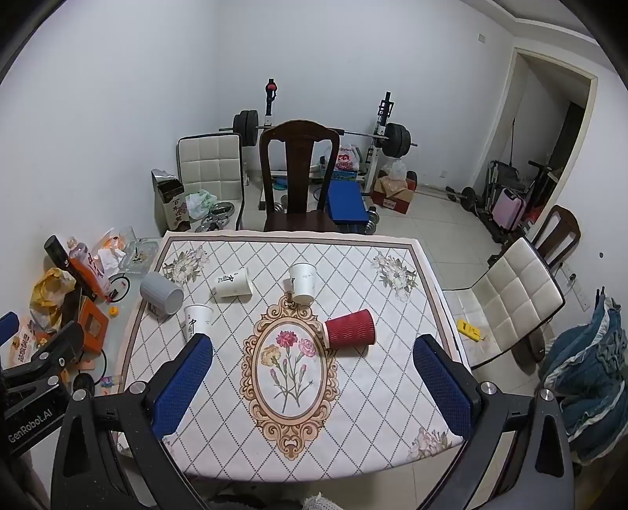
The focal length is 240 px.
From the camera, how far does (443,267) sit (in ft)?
5.84

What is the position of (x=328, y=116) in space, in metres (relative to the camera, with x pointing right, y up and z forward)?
(0.153, 1.401, 1.955)

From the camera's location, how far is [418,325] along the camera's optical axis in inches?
23.58

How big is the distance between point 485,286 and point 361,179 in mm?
1621

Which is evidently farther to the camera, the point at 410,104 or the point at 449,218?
the point at 449,218

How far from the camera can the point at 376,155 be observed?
2.04 m

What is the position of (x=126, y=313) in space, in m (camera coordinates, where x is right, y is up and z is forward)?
(-0.525, -0.134, 0.526)

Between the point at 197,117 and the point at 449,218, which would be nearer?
the point at 197,117

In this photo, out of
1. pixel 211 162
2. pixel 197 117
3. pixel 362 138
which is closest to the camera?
pixel 211 162

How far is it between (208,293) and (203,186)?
997 millimetres

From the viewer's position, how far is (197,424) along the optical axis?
0.38 metres

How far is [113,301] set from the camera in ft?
1.77

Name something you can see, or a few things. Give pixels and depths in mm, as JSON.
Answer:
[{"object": "barbell rack", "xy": [383, 116], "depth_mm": 1747}, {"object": "tablecloth", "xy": [393, 392], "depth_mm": 474}, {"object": "dark wooden chair", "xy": [299, 177], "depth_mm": 1249}, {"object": "ribbed red cup", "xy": [349, 328], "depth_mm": 502}]

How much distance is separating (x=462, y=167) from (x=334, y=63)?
1.94 m

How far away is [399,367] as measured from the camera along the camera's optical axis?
517 mm

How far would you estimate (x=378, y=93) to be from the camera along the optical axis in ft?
5.86

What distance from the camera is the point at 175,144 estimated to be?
3.710ft

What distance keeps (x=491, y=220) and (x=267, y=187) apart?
262.0cm
